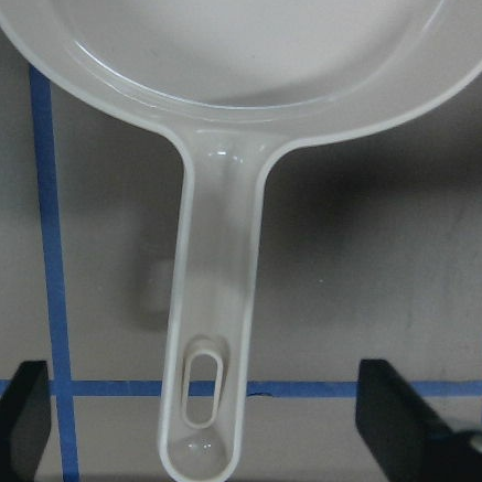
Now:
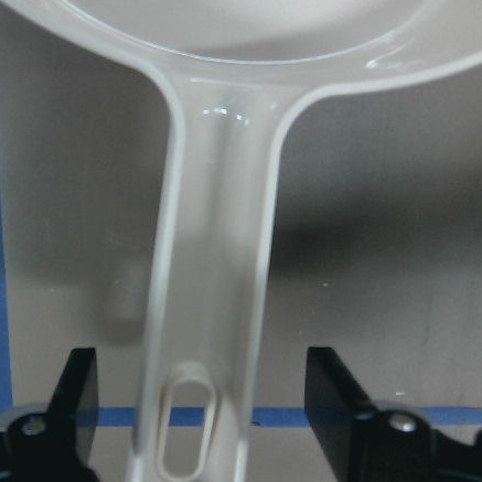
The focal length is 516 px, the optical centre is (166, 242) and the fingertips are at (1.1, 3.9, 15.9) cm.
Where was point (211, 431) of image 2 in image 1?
[220, 390]
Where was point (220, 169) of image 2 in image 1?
[222, 196]
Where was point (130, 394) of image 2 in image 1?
[161, 367]
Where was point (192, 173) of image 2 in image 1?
[201, 201]
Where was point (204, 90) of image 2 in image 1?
[208, 139]
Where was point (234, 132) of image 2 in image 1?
[232, 169]
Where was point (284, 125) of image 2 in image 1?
[267, 165]
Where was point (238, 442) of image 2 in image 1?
[238, 396]
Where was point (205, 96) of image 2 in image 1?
[209, 143]
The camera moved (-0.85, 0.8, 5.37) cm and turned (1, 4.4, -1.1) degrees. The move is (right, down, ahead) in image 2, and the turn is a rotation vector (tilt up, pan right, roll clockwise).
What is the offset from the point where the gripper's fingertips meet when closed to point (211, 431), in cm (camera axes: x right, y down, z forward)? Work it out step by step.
Same point in image 1: (220, 390)
Lens distortion: small
Without the rotation = (220, 390) rotated by (-1, -4.4, 1.1) degrees = (177, 400)
Disparity in x = 177 - 211 = -34 px
Pixels from centre = 177 - 166 = 11 px
Depth = (focal length * move right - pixels from centre * move ahead) / disparity = (516 * (-0.85) - 11 * 5.37) / (-34) = (-438.6 - 59.07) / (-34) = -497.67 / (-34) = 14.6 cm
Right of the camera = (x - centre x) * depth / focal length = (211 - 166) * 14.6 / 516 = 1.3 cm
Down from the camera = (y - centre y) * depth / focal length = (431 - 242) * 14.6 / 516 = 5.3 cm
Offset = (right, down, depth) - fingertips = (1.3, 5.3, 14.6) - (1.1, 3.9, 15.9) = (0.2, 1.4, -1.3) cm
If I closed now, would that point be between the fingertips? maybe
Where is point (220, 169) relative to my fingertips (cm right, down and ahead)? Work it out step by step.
Same point in image 1: (222, 196)
Lens distortion: small
Without the rotation = (222, 196) rotated by (-1, -4.4, 1.1) degrees = (183, 206)
Disparity in x = 183 - 220 = -37 px
Pixels from centre = 183 - 166 = 17 px
Depth = (focal length * move right - pixels from centre * move ahead) / disparity = (516 * (-0.85) - 17 * 5.37) / (-37) = (-438.6 - 91.29) / (-37) = -529.89 / (-37) = 14.3 cm
Right of the camera = (x - centre x) * depth / focal length = (220 - 166) * 14.3 / 516 = 1.5 cm
Down from the camera = (y - centre y) * depth / focal length = (169 - 242) * 14.3 / 516 = -2.0 cm
Offset = (right, down, depth) - fingertips = (1.5, -2.0, 14.3) - (1.1, 3.9, 15.9) = (0.4, -5.9, -1.6) cm
If I closed now, would that point be between the fingertips? no
